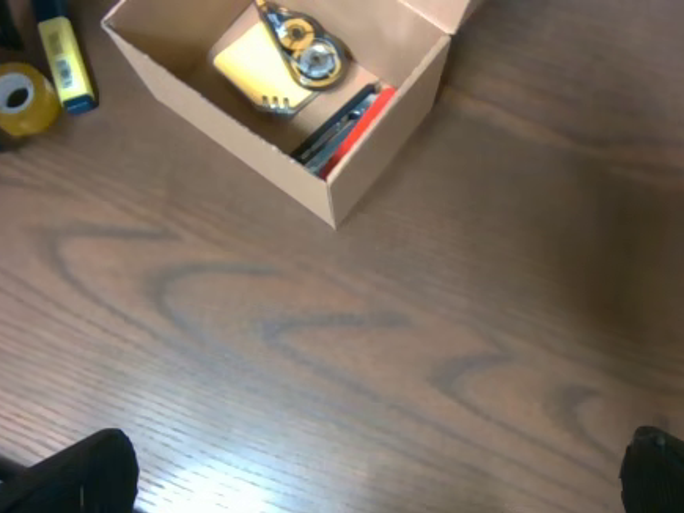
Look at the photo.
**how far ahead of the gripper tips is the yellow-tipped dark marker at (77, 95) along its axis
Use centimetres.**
36.1 cm forward.

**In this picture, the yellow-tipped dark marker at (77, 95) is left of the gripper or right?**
Left, I think.

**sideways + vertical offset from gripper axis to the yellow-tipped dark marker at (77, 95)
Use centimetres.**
Shift 24.0 cm left and 3.8 cm up.

